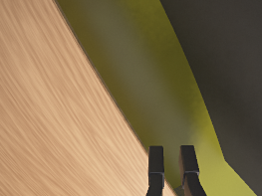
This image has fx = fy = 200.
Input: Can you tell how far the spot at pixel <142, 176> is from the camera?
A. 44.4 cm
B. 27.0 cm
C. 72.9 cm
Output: B
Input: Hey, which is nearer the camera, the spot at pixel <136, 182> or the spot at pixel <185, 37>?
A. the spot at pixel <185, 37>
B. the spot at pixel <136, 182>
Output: B
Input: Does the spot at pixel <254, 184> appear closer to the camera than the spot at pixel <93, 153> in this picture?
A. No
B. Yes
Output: A
